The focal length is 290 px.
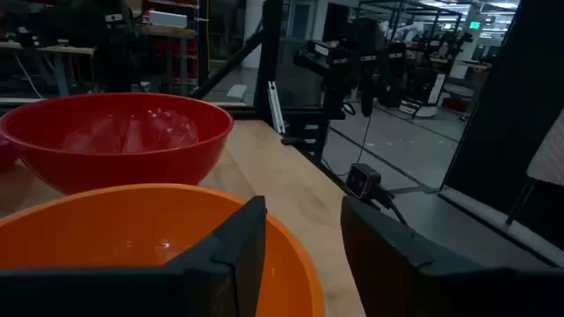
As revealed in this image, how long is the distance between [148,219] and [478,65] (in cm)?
518.2

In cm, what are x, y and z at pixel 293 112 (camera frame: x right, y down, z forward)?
(2.5, -14.5, 83.8)

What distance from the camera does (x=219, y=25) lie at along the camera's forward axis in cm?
455.7

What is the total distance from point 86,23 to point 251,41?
387 mm

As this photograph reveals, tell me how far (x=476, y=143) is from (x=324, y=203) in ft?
7.322

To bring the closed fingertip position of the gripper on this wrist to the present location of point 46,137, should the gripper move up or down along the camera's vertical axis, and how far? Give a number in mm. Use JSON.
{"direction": "up", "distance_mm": 49}

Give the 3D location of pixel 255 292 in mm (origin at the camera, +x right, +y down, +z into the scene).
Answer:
(-8, 38, 82)

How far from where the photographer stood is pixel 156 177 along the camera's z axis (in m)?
0.291

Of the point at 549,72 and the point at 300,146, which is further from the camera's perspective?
the point at 549,72

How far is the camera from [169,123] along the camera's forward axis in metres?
0.451

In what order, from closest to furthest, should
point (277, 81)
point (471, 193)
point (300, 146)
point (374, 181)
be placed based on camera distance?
point (374, 181), point (300, 146), point (277, 81), point (471, 193)

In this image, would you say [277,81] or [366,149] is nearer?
[277,81]

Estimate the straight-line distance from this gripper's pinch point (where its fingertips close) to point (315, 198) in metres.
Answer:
0.346

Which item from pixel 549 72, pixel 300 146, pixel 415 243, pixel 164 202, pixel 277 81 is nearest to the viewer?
pixel 415 243

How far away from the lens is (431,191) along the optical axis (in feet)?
8.521

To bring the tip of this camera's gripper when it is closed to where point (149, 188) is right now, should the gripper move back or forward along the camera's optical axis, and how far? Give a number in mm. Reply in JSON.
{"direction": "forward", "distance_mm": 132}

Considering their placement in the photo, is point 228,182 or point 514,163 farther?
point 514,163

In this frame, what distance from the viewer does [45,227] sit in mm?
201

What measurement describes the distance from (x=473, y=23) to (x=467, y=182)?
3215 mm

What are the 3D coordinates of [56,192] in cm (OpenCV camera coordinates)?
(-30.5, 4.1, 37.8)

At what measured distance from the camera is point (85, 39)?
0.457 m

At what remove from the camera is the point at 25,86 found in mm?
2830

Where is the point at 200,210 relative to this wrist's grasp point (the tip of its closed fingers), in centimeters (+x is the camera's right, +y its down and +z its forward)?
(-8.3, 2.4, 13.9)

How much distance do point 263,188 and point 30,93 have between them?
3.574 m

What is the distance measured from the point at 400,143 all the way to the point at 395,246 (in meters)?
3.848

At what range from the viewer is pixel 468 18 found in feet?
13.632

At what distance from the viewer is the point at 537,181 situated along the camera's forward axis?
1.905 m
